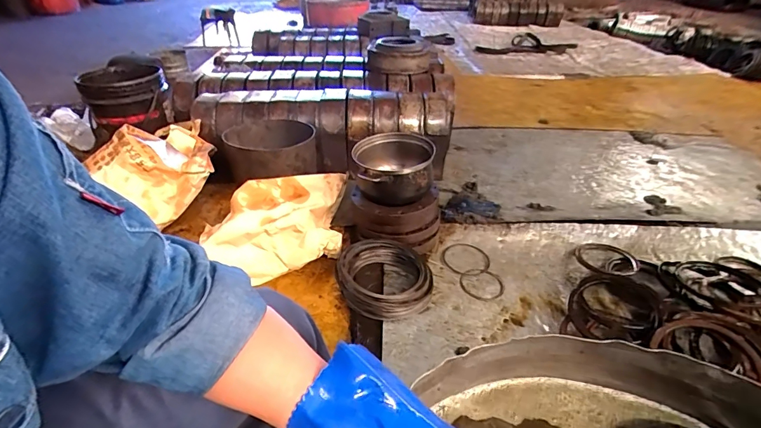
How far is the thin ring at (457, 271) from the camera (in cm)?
106.1
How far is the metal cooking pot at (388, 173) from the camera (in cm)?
103.3
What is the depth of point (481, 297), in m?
0.99
